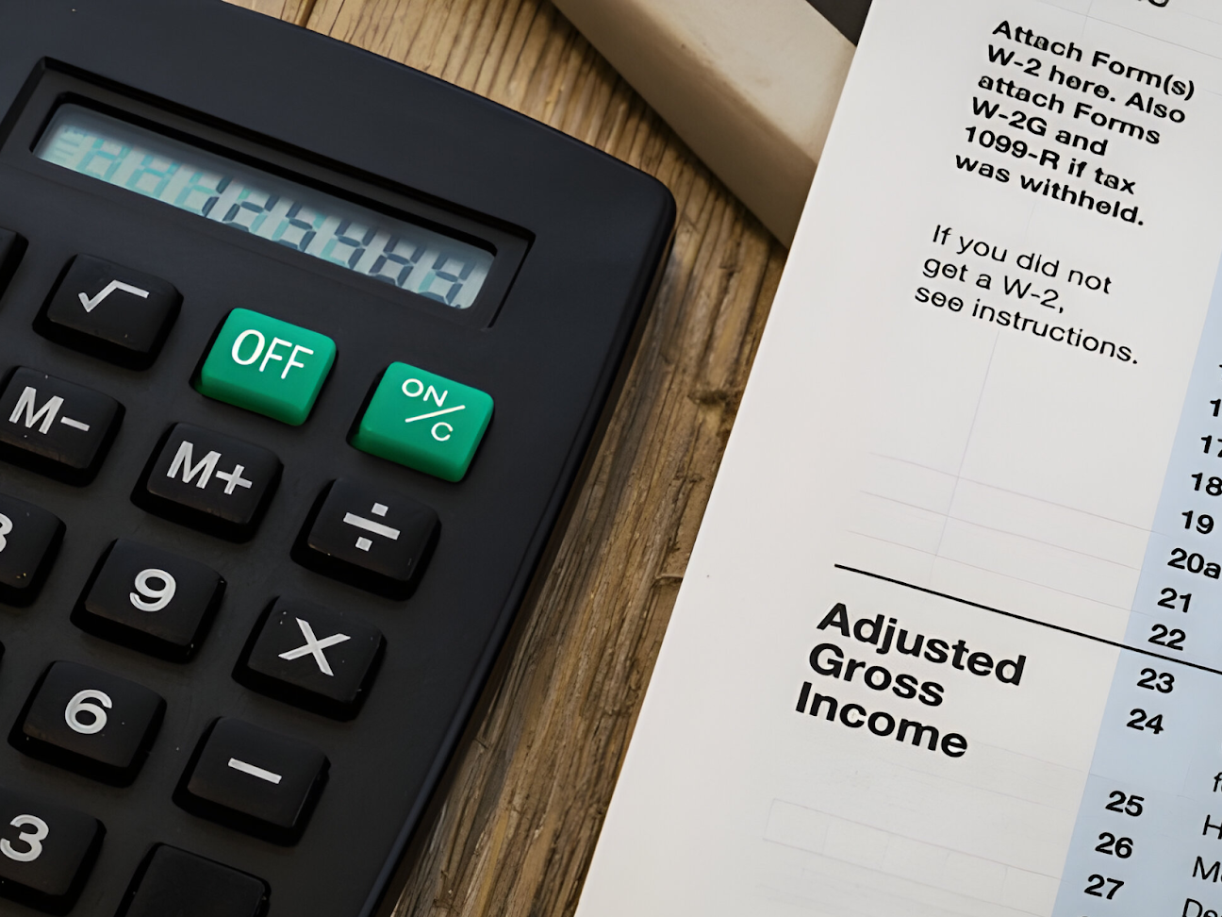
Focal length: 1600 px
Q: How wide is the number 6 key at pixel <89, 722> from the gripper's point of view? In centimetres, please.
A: Somewhere near 1.2 cm.
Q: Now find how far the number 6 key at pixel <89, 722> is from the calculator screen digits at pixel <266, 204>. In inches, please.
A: About 2.1 in, straight-line.
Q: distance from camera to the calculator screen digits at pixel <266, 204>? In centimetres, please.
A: Somewhere near 15.9 cm.
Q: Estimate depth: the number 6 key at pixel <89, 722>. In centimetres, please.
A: 13.8 cm, roughly.
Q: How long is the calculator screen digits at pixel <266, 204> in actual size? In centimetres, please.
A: I'd guess 4.5 cm.
